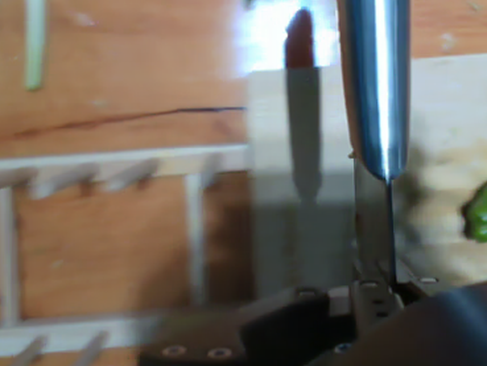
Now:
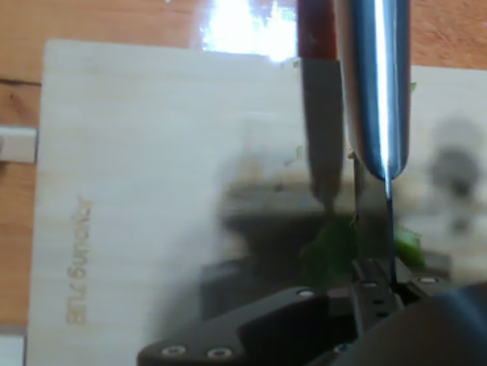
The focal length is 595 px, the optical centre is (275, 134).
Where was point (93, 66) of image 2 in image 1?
[285, 88]
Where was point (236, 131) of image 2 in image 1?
hidden
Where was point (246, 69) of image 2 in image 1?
hidden
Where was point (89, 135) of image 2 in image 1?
[289, 143]
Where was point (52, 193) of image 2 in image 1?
[266, 192]
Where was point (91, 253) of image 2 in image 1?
[303, 235]
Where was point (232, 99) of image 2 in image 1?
hidden
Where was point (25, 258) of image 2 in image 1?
[246, 246]
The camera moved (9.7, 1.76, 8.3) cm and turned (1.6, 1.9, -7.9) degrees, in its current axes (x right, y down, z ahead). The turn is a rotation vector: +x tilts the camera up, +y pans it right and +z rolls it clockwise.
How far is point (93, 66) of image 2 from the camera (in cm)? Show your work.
Same point in image 1: (285, 88)
Lens distortion: small
With the camera's turn undone = (285, 88) rotated by (-1.6, -1.9, 7.9) degrees = (270, 105)
Parallax in x = 270 − 93 = 177 px
Pixels from centre = 270 − 275 = -5 px
Depth = (focal length × move right − pixels from centre × move ahead) ÷ parallax = (595 × 9.7 − (-5) × 8.3) ÷ 177 = (5771.5 − (-41.5)) ÷ 177 = 5813 ÷ 177 = 32.8 cm
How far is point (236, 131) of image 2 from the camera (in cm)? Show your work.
Same point in image 1: hidden, so can't triangulate
Depth by eye ≈ 33.2 cm
